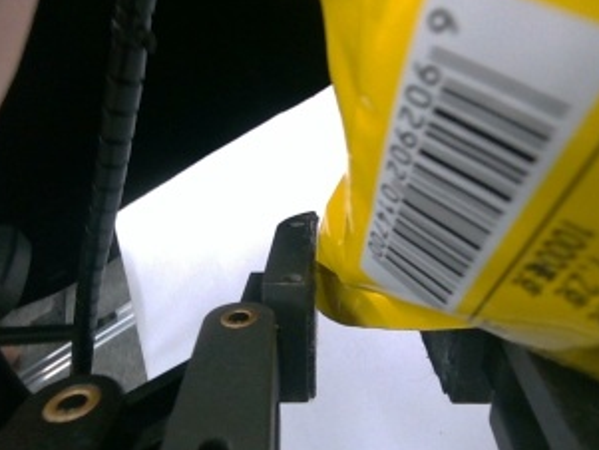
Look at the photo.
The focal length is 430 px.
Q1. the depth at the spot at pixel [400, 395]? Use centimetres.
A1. 21.1 centimetres

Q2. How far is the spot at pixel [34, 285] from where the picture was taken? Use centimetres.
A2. 124.5 centimetres

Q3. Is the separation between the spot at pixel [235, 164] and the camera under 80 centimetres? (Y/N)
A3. Y

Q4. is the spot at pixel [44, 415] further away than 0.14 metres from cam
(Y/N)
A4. N

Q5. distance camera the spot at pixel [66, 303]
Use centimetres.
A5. 136.6 centimetres

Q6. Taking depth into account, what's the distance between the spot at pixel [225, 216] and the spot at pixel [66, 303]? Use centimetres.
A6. 122.8 centimetres

